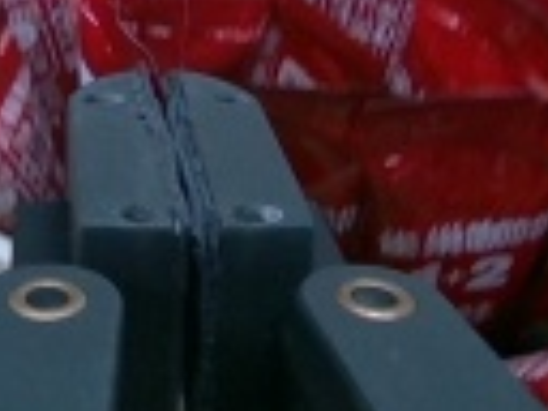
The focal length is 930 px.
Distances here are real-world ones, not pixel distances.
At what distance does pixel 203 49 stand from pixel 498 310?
50 mm

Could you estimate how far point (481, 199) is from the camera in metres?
0.122

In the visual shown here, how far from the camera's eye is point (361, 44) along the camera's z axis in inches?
5.39

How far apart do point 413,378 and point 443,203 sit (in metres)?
0.056

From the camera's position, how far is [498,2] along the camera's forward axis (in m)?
0.128

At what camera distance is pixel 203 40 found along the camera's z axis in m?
0.123

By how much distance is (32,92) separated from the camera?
0.107 m

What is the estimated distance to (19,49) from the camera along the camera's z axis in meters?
0.109

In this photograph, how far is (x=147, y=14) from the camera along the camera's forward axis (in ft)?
0.377

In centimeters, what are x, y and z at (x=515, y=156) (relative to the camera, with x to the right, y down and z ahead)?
(2.8, -0.6, 12.0)

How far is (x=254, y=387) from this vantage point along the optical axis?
0.084 metres

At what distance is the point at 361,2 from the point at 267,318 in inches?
2.66

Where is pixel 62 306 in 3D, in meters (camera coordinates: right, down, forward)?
(-0.016, 0.008, 0.071)
